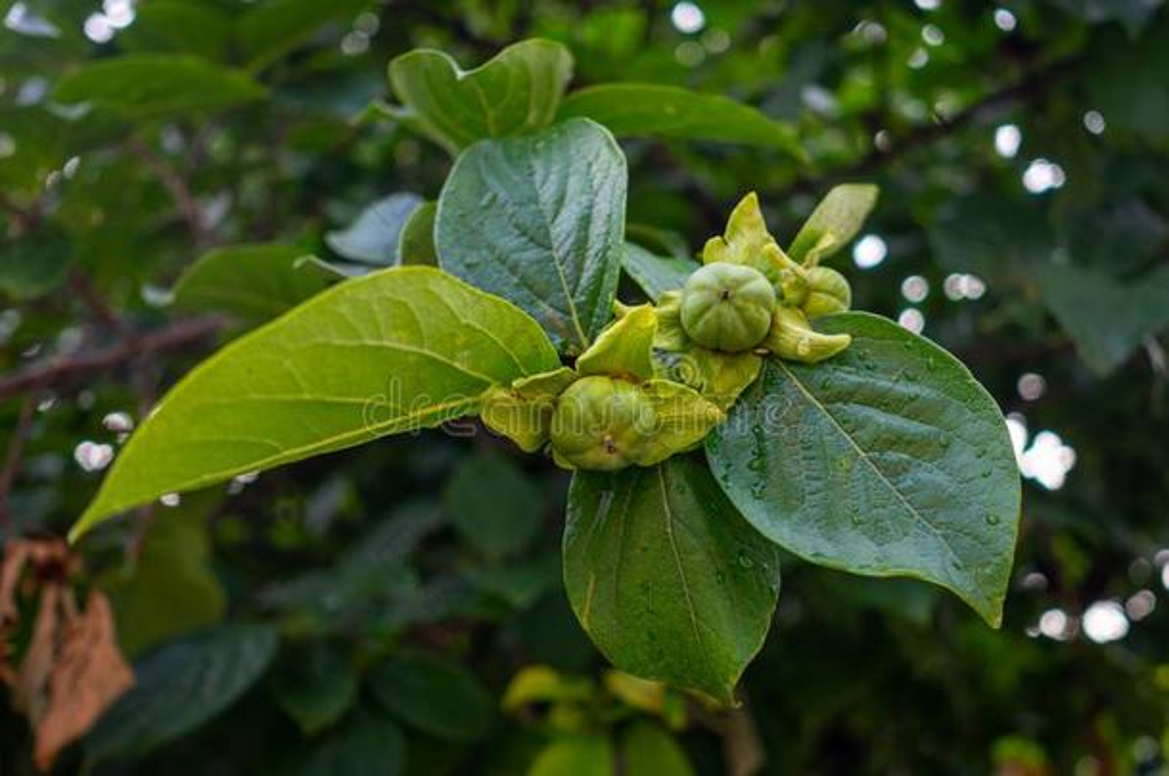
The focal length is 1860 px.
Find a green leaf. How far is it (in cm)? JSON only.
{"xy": [328, 382], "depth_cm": 40.6}
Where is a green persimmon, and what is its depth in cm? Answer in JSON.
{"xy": [727, 307], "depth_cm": 43.4}
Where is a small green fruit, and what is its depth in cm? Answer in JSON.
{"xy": [602, 424], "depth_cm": 42.3}
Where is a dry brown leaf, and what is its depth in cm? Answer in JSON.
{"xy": [81, 681], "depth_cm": 68.6}
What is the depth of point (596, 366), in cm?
43.0
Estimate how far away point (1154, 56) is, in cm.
80.4
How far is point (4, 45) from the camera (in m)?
0.802
